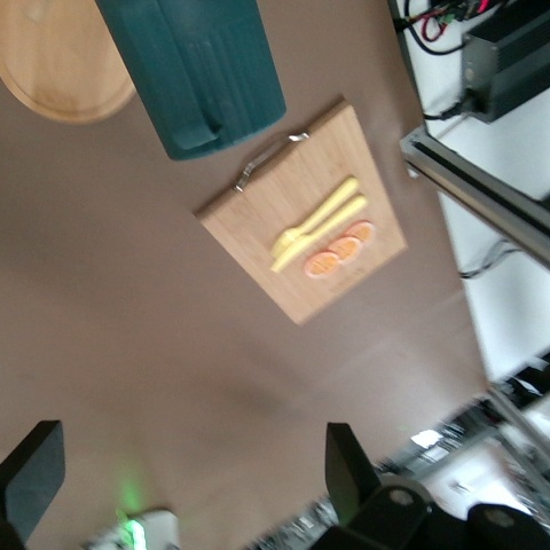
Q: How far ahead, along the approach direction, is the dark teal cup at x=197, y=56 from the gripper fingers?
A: 54 millimeters.
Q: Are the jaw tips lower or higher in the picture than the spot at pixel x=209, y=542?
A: Higher.
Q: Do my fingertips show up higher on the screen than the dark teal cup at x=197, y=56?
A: No.
